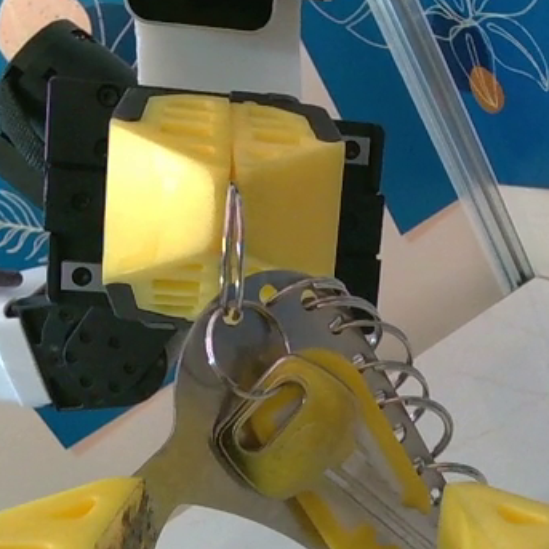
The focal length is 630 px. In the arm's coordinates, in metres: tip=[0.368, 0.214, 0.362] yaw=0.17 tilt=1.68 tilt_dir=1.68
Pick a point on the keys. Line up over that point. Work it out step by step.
Keys: at (266, 436)
Where the gripper would land: below the image
Error right in the image ≈ -0.005 m
Error up in the image ≈ 0.020 m
Image right, in the arm's axes = (cos(yaw), sin(yaw)) = (cos(0.17), sin(0.17)) = (0.986, 0.169)
Image up, in the arm's axes = (-sin(yaw), cos(yaw)) = (-0.169, 0.986)
Move = error right × image right + error up × image up = -0.005 × (0.986, 0.169) + 0.020 × (-0.169, 0.986) = (-0.008, 0.019) m
New position = tip + move = (0.368, 0.214) + (-0.008, 0.019) = (0.360, 0.233) m
Length of the move = √((-0.008)² + 0.019²) = 0.021 m
Lined up already (within 0.02 m)? 0.021 ≥ 0.02, so no
